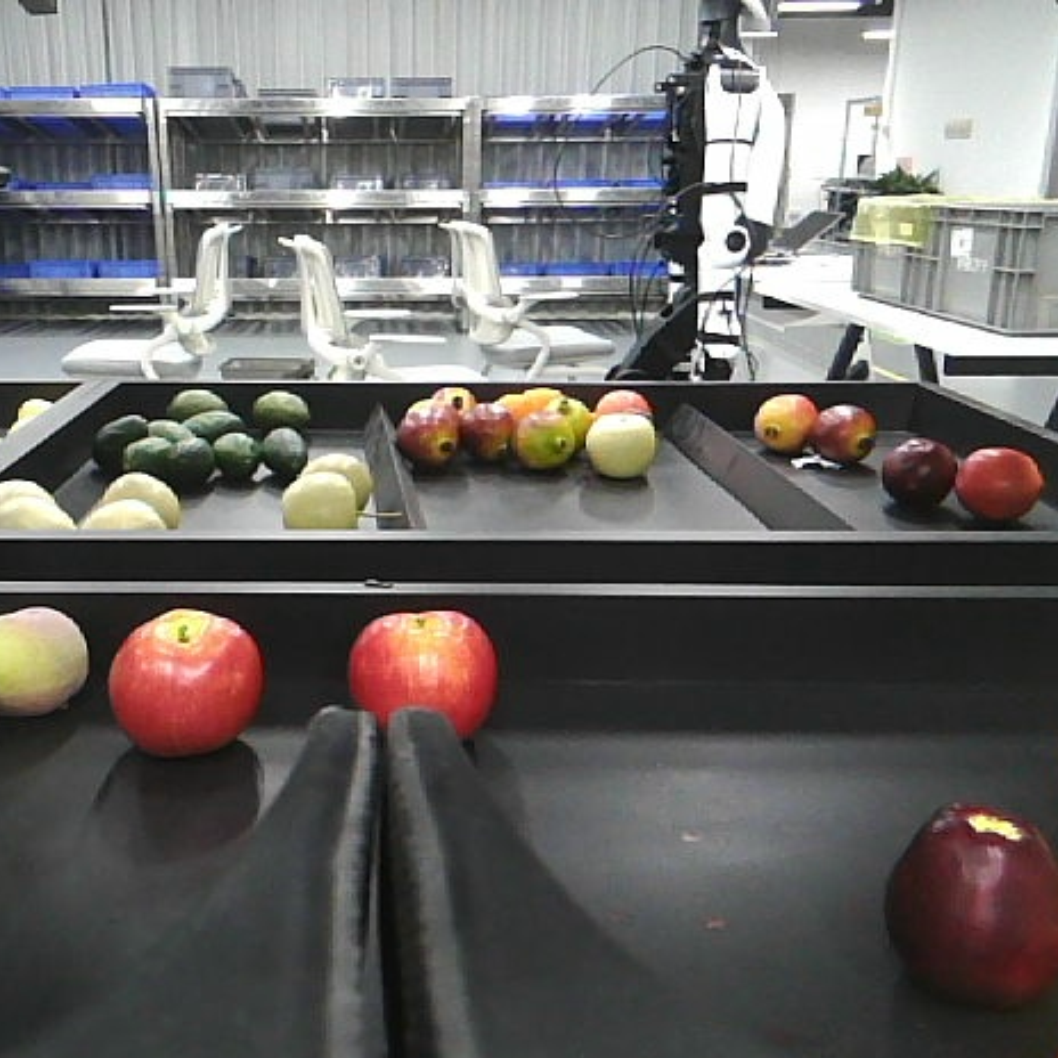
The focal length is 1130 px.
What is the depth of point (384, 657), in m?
0.728
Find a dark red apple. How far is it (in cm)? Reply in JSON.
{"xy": [917, 473], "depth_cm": 123.1}
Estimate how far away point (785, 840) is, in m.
0.652
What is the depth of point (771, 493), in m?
1.234
